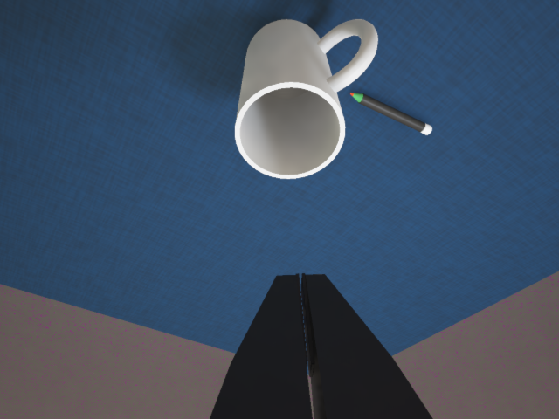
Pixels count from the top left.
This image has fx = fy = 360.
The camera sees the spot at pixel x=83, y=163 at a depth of 0.370 m.
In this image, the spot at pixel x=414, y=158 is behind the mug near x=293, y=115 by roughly 0.074 m.
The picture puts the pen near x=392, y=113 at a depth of 0.326 m.
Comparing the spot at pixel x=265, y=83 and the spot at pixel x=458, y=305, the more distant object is the spot at pixel x=458, y=305.
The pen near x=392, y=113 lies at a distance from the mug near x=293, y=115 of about 0.095 m.
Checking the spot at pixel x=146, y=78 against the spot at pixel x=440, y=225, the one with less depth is the spot at pixel x=146, y=78.
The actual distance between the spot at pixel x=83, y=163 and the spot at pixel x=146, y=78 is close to 0.125 m.
